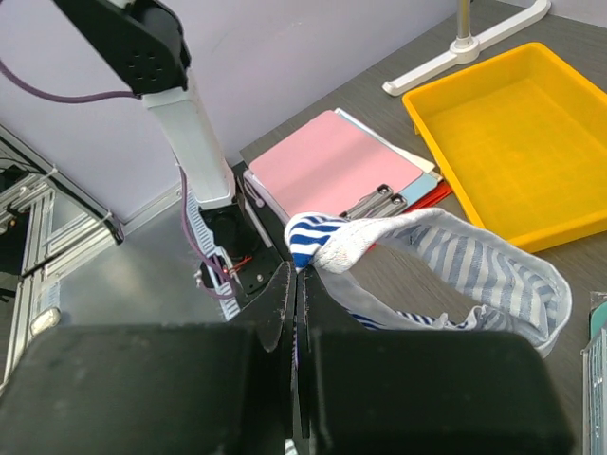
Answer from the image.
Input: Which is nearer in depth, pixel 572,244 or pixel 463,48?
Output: The nearer one is pixel 572,244.
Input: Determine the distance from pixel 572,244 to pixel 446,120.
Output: My estimate is 32 centimetres.
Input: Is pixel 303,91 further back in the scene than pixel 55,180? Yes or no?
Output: yes
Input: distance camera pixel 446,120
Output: It's about 69 centimetres away.
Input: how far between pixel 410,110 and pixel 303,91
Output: About 32 centimetres, straight-line.
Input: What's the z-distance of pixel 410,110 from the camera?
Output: I'd say 66 centimetres.
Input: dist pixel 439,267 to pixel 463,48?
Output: Around 74 centimetres, point to point.
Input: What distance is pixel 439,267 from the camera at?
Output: About 19 centimetres.
